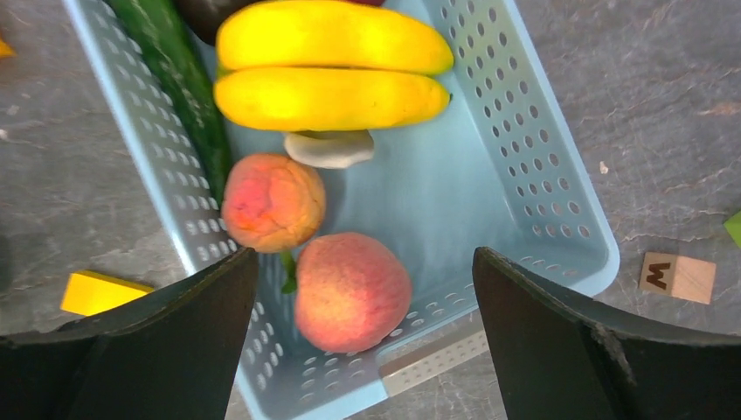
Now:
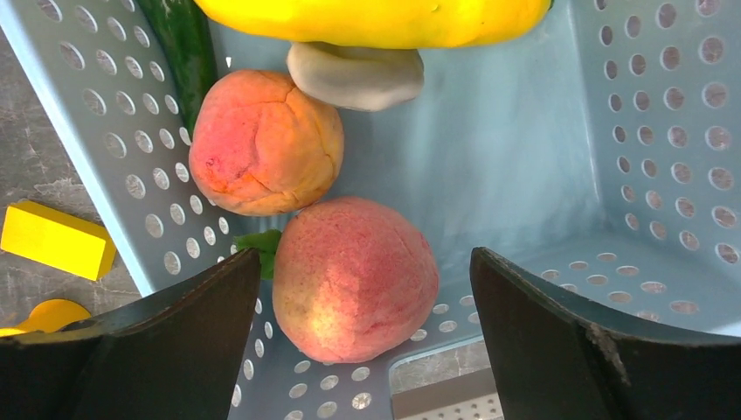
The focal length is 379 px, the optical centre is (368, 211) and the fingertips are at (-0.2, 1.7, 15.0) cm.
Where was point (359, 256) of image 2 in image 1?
[363, 260]
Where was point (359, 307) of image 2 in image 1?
[367, 294]
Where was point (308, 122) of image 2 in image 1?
[302, 179]
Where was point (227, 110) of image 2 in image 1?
[249, 174]
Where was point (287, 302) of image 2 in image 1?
[314, 297]
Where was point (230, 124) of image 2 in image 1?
[251, 182]
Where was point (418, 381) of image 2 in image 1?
[393, 357]
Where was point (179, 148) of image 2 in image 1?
[211, 210]
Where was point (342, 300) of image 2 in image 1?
[355, 289]
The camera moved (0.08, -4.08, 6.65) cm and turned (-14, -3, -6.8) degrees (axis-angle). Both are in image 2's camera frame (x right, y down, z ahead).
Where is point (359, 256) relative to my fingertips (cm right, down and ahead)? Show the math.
Same point in image 1: (363, 260)
Lens distortion: small
With the camera's turn undone = (363, 260) rotated by (14, 3, 6.8) degrees = (383, 167)
Disparity in y = 167 - 256 = -89 px
Pixels from centre = 167 - 211 = -44 px
Depth = (focal length × move down - pixels from centre × move ahead) / disparity = (379 × (-4.08) - (-44) × 6.65) / (-89) = (-1546.32 - (-292.6)) / (-89) = -1253.72 / (-89) = 14.1 cm
Right of the camera = (x - centre x) × depth / focal length = (359 - 368) × 14.1 / 379 = -0.3 cm
Down from the camera = (y - centre y) × depth / focal length = (256 - 211) × 14.1 / 379 = 1.7 cm
From the fingertips = (right, down, depth) - fingertips = (-0.3, 1.7, 14.1) - (-0.2, 1.7, 15.0) = (-0.1, 0.0, -0.9) cm
Between the fingers? yes
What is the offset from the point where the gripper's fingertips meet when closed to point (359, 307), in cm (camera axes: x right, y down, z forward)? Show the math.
Same point in image 1: (367, 294)
Lens distortion: small
With the camera's turn undone = (367, 294) rotated by (14, 3, 6.8) degrees = (383, 201)
Disparity in y = 201 - 307 = -106 px
Pixels from centre = 201 - 211 = -10 px
Depth = (focal length × move down - pixels from centre × move ahead) / disparity = (379 × (-4.08) - (-10) × 6.65) / (-106) = (-1546.32 - (-66.5)) / (-106) = -1479.82 / (-106) = 14.0 cm
Right of the camera = (x - centre x) × depth / focal length = (359 - 368) × 14.0 / 379 = -0.3 cm
Down from the camera = (y - centre y) × depth / focal length = (307 - 211) × 14.0 / 379 = 3.5 cm
From the fingertips = (right, down, depth) - fingertips = (-0.3, 3.5, 14.0) - (-0.2, 1.7, 15.0) = (-0.1, 1.8, -1.0) cm
Between the fingers? yes
